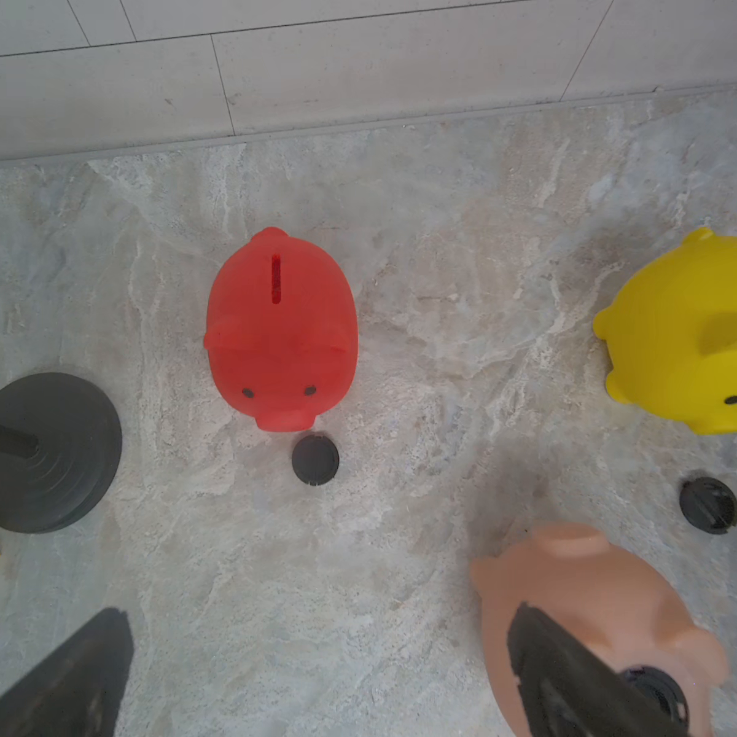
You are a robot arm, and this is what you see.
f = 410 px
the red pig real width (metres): 0.088
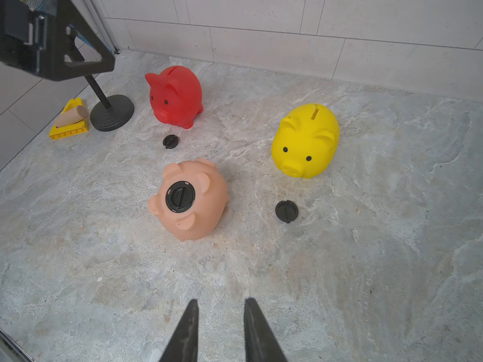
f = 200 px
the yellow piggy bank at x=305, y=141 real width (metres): 0.092
